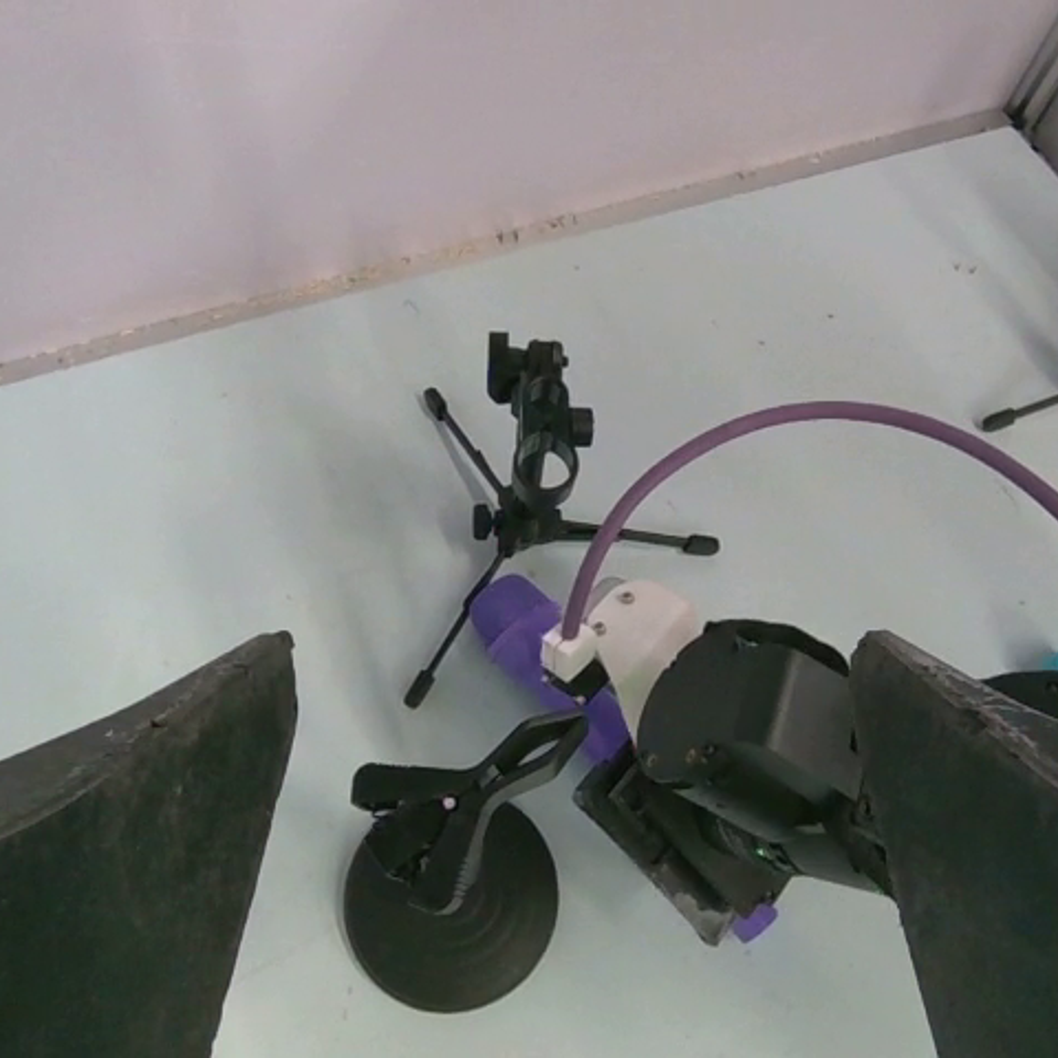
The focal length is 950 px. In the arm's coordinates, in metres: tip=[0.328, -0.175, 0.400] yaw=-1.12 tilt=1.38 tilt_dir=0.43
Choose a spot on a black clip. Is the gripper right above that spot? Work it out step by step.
Black clip: at (428, 803)
Spot straight below the gripper: (502, 930)
Gap right in the image ≈ -0.030 m
Gap up in the image ≈ 0.014 m
Image right, in the arm's axes = (cos(yaw), sin(yaw)) = (cos(-1.12), sin(-1.12)) = (0.436, -0.900)
Image up, in the arm's axes = (-sin(yaw), cos(yaw)) = (0.900, 0.436)
Move = gap right × image right + gap up × image up = -0.030 × (0.436, -0.900) + 0.014 × (0.900, 0.436) = (0.000, 0.033) m
New position = tip + move = (0.328, -0.175) + (0.000, 0.033) = (0.328, -0.142) m
Length of the move = √(0.000² + 0.033²) = 0.033 m
Lined up (within 0.02 m)? 0.033 ≥ 0.02, so no
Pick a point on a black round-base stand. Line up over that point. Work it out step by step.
Black round-base stand: at (448, 959)
Spot straight below the gripper: (502, 930)
Gap right in the image ≈ -0.026 m
Gap up in the image ≈ -0.014 m
Image right, in the arm's axes = (cos(yaw), sin(yaw)) = (cos(-1.12), sin(-1.12)) = (0.436, -0.900)
Image up, in the arm's axes = (-sin(yaw), cos(yaw)) = (0.900, 0.436)
Move = gap right × image right + gap up × image up = -0.026 × (0.436, -0.900) + (-0.014) × (0.900, 0.436) = (-0.024, 0.017) m
New position = tip + move = (0.328, -0.175) + (-0.024, 0.017) = (0.304, -0.158) m
Length of the move = √((-0.024)² + 0.017²) = 0.029 m
Lined up before the move (within 0.02 m)? 0.029 ≥ 0.02, so no
